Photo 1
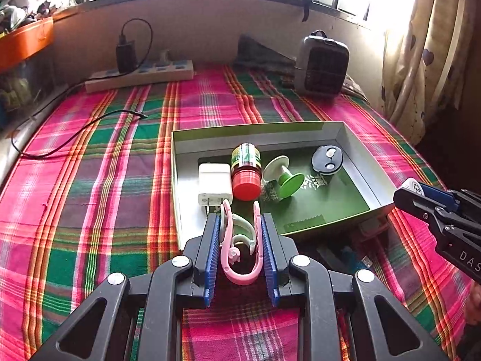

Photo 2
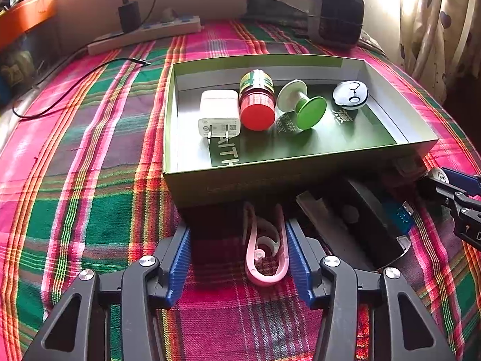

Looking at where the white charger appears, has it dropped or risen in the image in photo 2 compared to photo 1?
Risen.
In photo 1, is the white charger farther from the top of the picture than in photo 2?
Yes.
